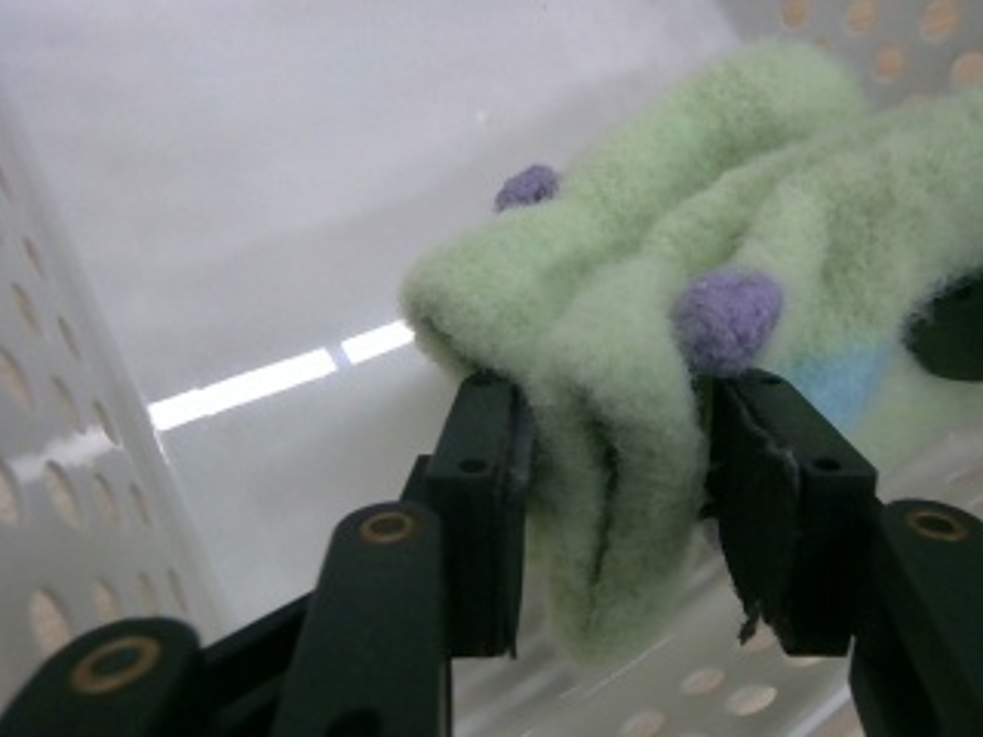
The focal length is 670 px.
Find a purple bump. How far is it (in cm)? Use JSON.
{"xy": [732, 299], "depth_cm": 8.7}
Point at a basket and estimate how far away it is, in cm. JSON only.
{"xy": [201, 161], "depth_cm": 14.6}
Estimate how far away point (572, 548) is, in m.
0.10
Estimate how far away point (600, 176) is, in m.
0.10
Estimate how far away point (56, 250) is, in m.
0.13
